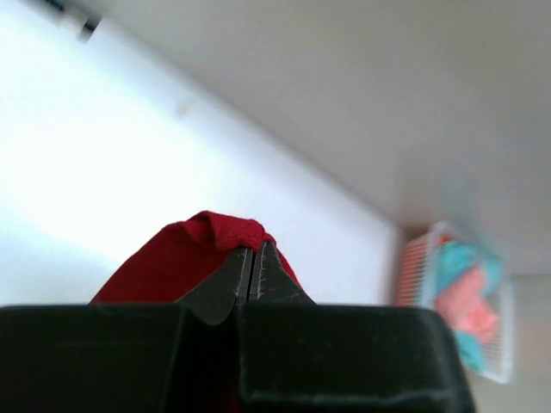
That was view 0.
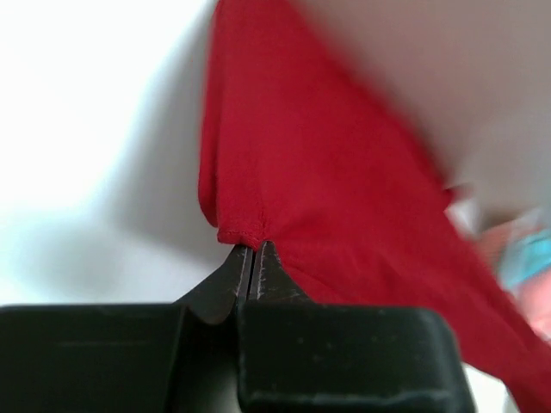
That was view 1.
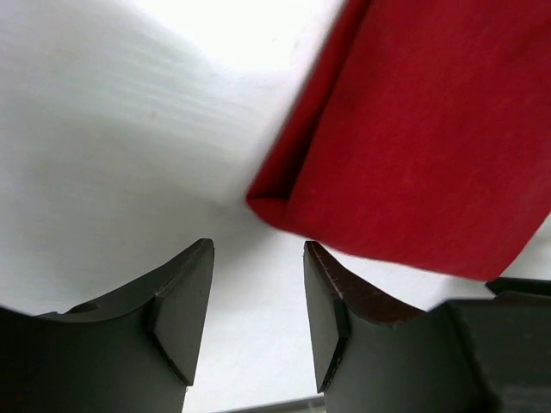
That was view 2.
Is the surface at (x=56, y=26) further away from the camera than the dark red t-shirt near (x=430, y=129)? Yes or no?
no
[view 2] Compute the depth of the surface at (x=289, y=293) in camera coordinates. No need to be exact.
21 centimetres
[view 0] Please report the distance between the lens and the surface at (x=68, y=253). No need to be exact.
38 centimetres
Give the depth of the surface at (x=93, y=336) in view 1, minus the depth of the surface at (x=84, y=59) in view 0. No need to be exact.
-39 centimetres
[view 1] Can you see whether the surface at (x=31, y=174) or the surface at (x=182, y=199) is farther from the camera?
the surface at (x=182, y=199)
